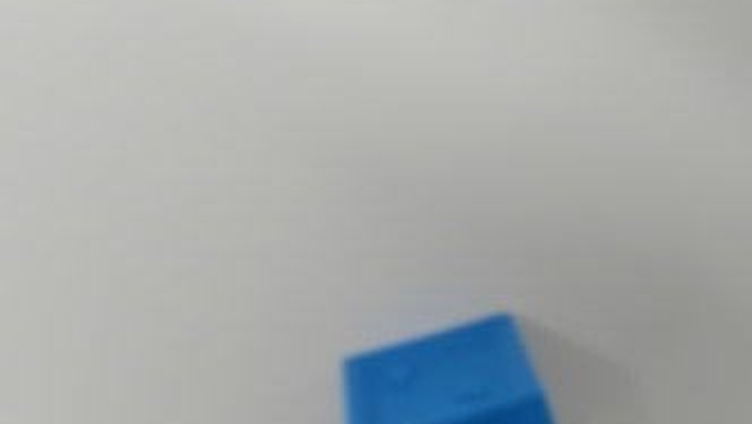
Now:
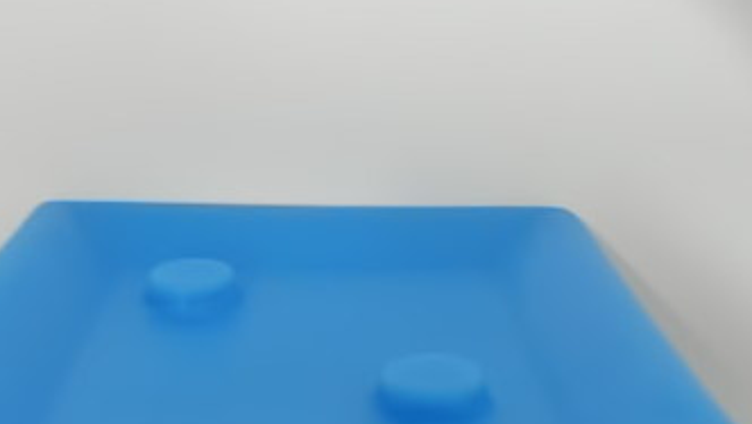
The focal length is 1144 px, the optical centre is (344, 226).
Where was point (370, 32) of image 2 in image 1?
[427, 283]
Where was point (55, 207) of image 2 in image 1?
[349, 361]
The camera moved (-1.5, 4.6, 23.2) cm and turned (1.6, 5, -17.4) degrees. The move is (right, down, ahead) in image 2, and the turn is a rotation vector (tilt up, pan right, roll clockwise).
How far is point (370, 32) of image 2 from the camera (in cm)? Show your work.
Match in image 1: (427, 283)
Lens distortion: small
Without the rotation = (427, 283) rotated by (-1.6, -5, 17.4) degrees = (303, 322)
Shift in y = 322 − 32 = 290 px
Pixels from centre = 322 − 226 = 96 px
Depth = (focal length × move down − pixels from centre × move ahead) ÷ shift = (1144 × 4.6 − 96 × 23.2) ÷ 290 = (5262.4 − 2227.2) ÷ 290 = 3035.2 ÷ 290 = 10.5 cm
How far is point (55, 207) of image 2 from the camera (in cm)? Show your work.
Match in image 1: (349, 361)
Lens distortion: small
Without the rotation = (349, 361) rotated by (-1.6, -5, 17.4) degrees = (204, 374)
Shift in y = 374 − 207 = 167 px
Pixels from centre = 374 − 226 = 148 px
Depth = (focal length × move down − pixels from centre × move ahead) ÷ shift = (1144 × 4.6 − 148 × 23.2) ÷ 167 = (5262.4 − 3433.6) ÷ 167 = 1828.8 ÷ 167 = 11.0 cm
